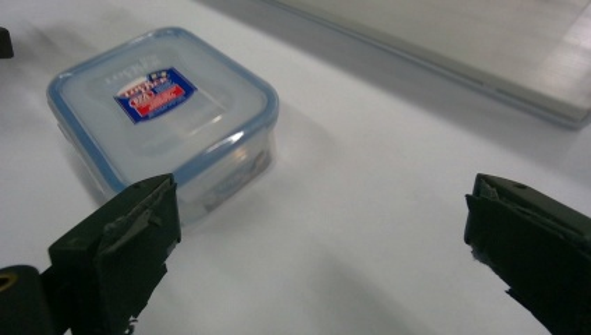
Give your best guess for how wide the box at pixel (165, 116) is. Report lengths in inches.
3.7 in.

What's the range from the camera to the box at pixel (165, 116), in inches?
6.0 in.

